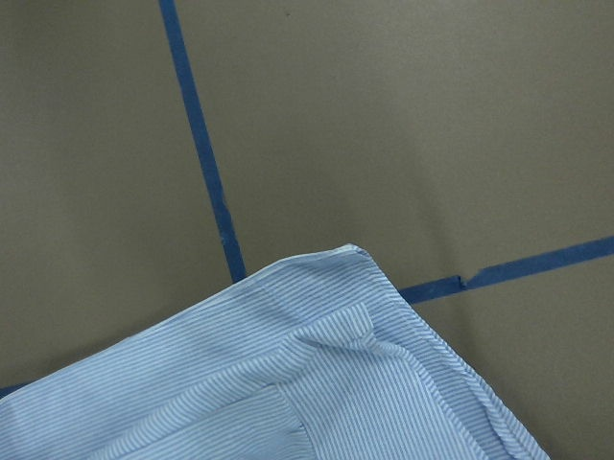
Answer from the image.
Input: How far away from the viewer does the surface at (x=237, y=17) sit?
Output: It's 27.8 centimetres away.
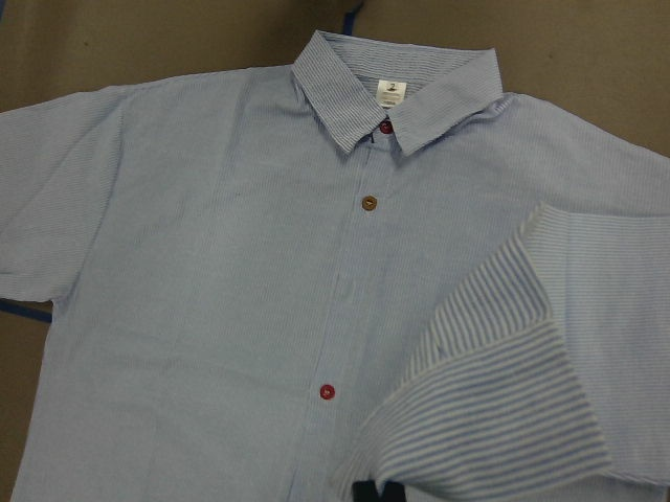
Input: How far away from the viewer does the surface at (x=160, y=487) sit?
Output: It's 43.5 centimetres away.
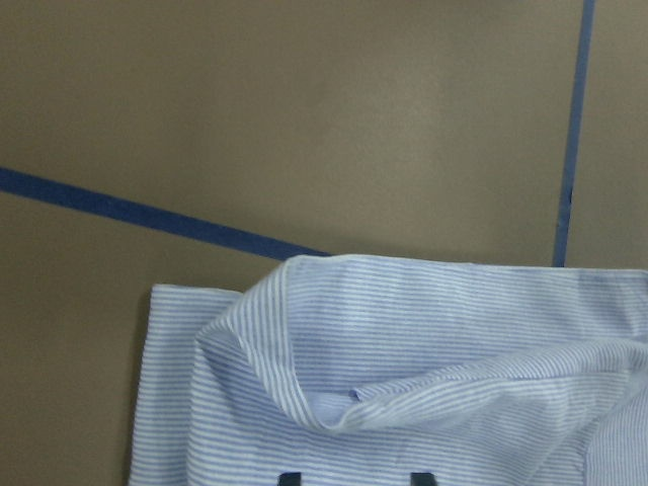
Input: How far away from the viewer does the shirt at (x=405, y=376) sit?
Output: It's 23.4 centimetres away.
